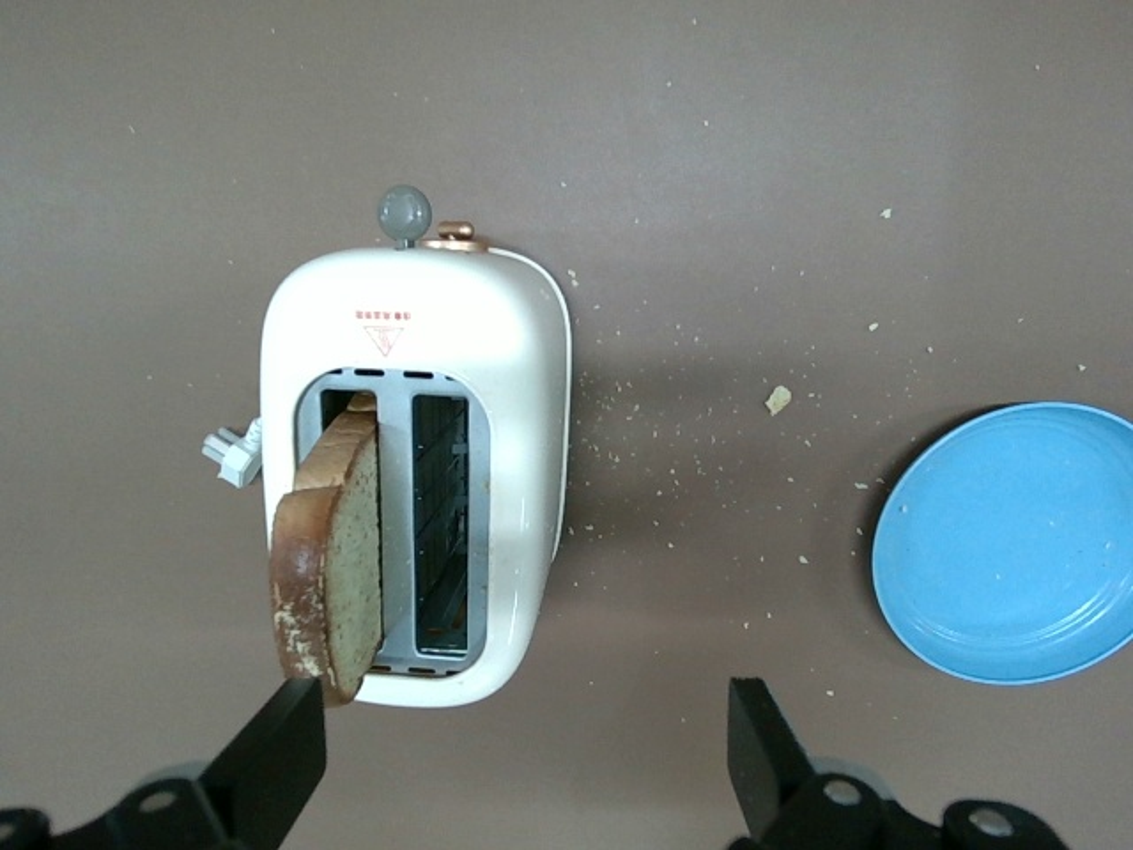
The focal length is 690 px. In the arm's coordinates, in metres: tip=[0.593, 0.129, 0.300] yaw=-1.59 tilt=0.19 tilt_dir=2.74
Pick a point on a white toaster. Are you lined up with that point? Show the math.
White toaster: at (524, 392)
Going straight down, the gripper lands at: (589, 405)
Offset right in the picture: about -0.021 m
Offset up in the picture: about 0.042 m
Picture right, in the arm's axes = (cos(yaw), sin(yaw)) = (cos(-1.59), sin(-1.59)) = (-0.019, -1.000)
Picture up, in the arm's axes = (-sin(yaw), cos(yaw)) = (1.000, -0.019)
Move = offset right * picture right + offset up * picture up = -0.021 * (-0.019, -1.000) + 0.042 * (1.000, -0.019) = (0.042, 0.020) m
New position = tip + move = (0.593, 0.129) + (0.042, 0.020) = (0.635, 0.149) m
Length of the move = sqrt(0.042^2 + 0.020^2) = 0.047 m
Lined up (within 0.02 m)? 0.047 >= 0.02, so no
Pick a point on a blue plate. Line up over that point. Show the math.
Blue plate: at (1017, 540)
Going straight down, the gripper lands at: (589, 405)
Offset right in the picture: about 0.289 m
Offset up in the picture: about -0.094 m
Picture right, in the arm's axes = (cos(yaw), sin(yaw)) = (cos(-1.59), sin(-1.59)) = (-0.019, -1.000)
Picture up, in the arm's axes = (-sin(yaw), cos(yaw)) = (1.000, -0.019)
Move = offset right * picture right + offset up * picture up = 0.289 * (-0.019, -1.000) + (-0.094) * (1.000, -0.019) = (-0.099, -0.287) m
New position = tip + move = (0.593, 0.129) + (-0.099, -0.287) = (0.494, -0.158) m
Length of the move = sqrt((-0.099)^2 + (-0.287)^2) = 0.304 m
Already lined up (within 0.02 m)? 0.304 >= 0.02, so no
